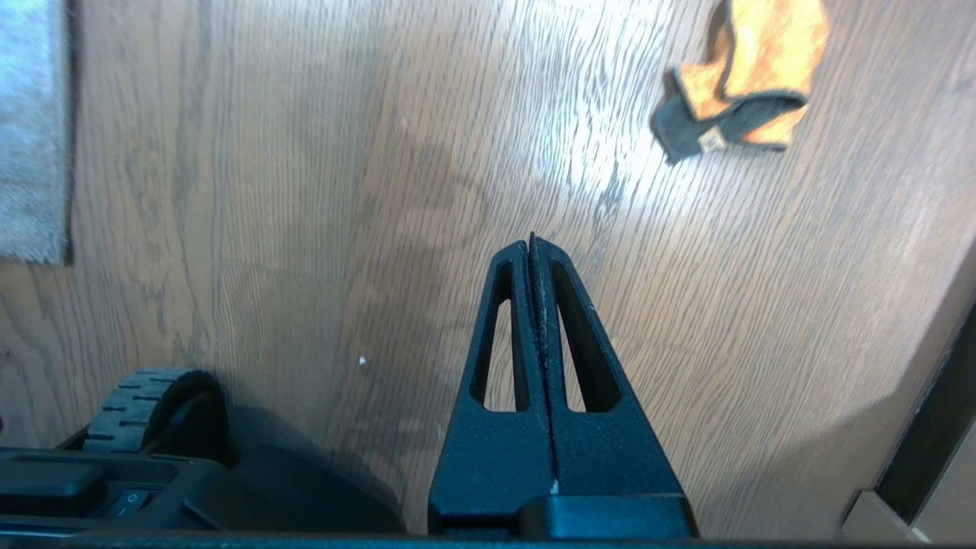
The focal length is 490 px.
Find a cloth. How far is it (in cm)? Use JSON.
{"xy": [740, 100], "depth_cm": 41.6}
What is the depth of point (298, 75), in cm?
45.8
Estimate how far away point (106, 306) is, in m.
0.523
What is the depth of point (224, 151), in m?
0.477
